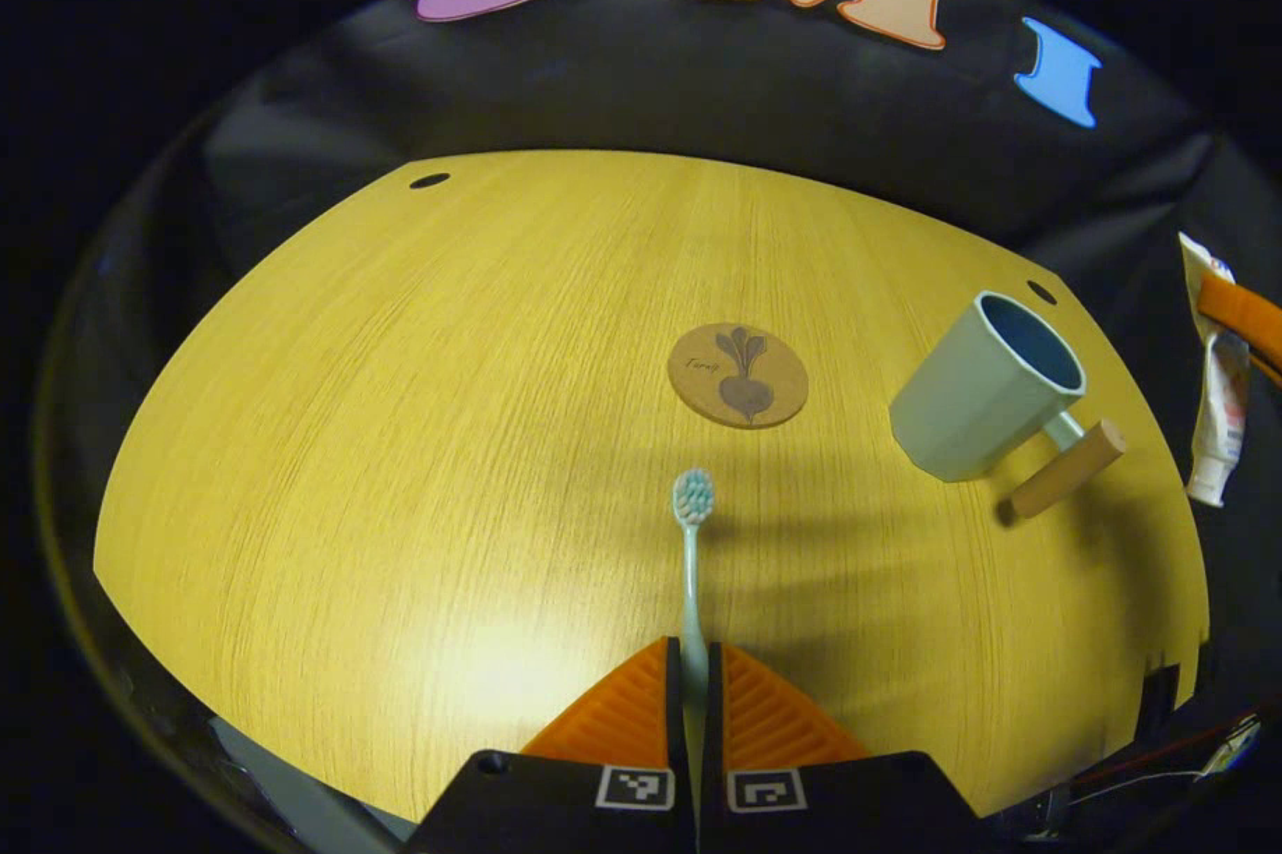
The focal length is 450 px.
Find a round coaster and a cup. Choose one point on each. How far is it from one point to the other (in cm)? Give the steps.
Round coaster: at (735, 366), depth ≈ 24.6 cm
Cup: at (996, 387), depth ≈ 16.7 cm
Difference in the image plane ≈ 11.6 cm
Depth difference = 24.6 - 16.7 = 7.9 cm
Distance = √(difference in the image plane² + depth difference²) = √(11.6² + 7.9²) = 14.0 cm
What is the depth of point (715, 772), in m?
0.074
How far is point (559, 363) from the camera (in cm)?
22.9
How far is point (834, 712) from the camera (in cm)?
15.4
